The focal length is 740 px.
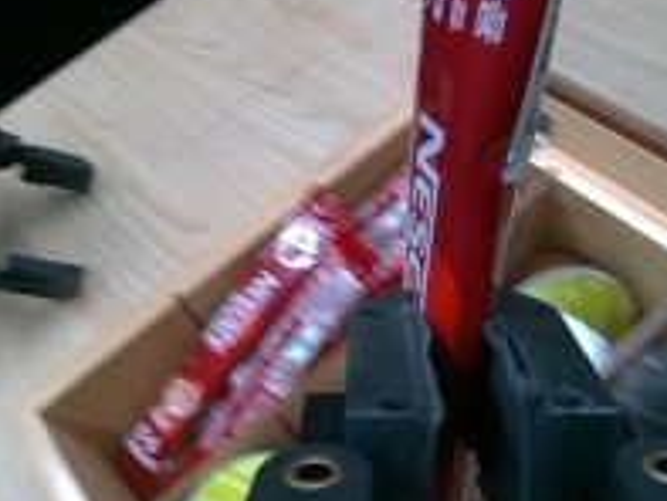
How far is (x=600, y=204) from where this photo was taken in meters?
0.264

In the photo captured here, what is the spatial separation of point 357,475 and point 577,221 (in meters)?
0.234

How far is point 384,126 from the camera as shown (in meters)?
0.321

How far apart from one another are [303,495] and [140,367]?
0.819 feet

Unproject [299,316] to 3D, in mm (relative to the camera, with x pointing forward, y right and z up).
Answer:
(276, -12, -25)

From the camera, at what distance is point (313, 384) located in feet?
0.856

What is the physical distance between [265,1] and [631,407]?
414mm

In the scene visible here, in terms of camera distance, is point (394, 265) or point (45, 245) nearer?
point (394, 265)

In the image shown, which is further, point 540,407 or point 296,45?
point 296,45

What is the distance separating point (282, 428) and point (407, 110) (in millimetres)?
147

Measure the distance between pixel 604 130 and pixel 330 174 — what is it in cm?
11.1

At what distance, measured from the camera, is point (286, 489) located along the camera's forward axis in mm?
66

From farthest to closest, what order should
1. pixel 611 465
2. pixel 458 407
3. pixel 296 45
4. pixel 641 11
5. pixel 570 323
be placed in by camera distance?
pixel 296 45
pixel 641 11
pixel 570 323
pixel 458 407
pixel 611 465

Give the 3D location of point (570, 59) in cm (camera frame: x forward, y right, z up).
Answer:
(41.9, 13.6, 10.9)

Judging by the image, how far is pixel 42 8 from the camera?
38.00 inches

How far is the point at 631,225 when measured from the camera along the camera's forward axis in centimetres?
25.5

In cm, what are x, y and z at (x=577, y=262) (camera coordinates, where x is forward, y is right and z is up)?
(29.4, 9.9, -0.5)

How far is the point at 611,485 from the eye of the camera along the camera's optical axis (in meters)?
0.067

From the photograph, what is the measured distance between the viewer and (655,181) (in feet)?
0.831

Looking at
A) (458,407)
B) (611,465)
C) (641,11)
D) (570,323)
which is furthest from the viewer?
(641,11)

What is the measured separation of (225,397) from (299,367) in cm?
3.9

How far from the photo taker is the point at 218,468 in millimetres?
250

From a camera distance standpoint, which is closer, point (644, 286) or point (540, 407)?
point (540, 407)
